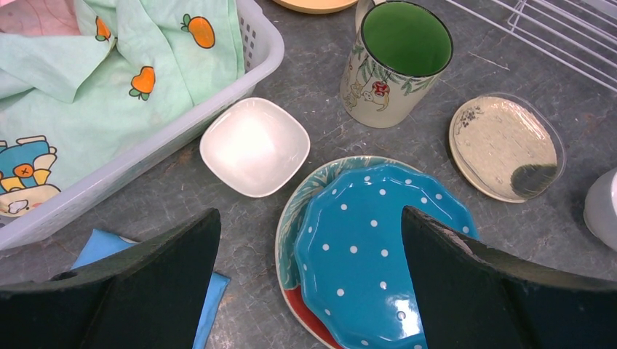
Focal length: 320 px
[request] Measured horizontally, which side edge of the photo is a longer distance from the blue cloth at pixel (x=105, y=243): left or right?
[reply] right
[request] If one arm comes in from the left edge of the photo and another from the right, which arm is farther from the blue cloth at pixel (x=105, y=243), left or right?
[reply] right
